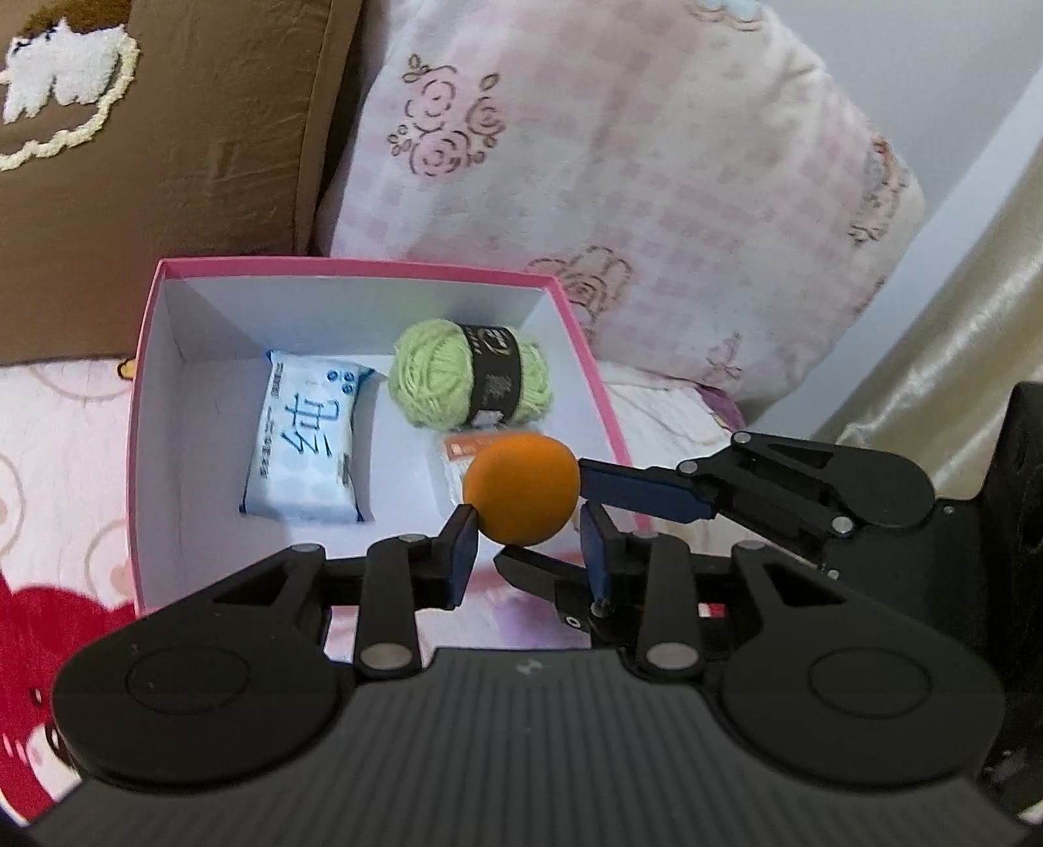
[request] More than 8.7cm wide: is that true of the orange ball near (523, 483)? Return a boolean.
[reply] false
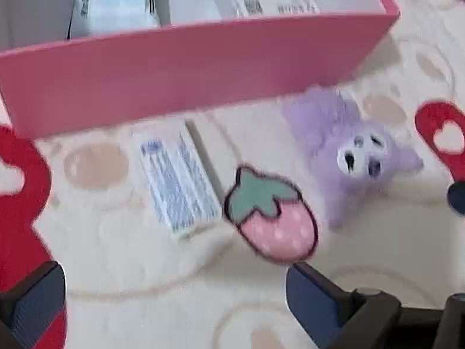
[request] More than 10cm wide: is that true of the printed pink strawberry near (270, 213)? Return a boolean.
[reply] false
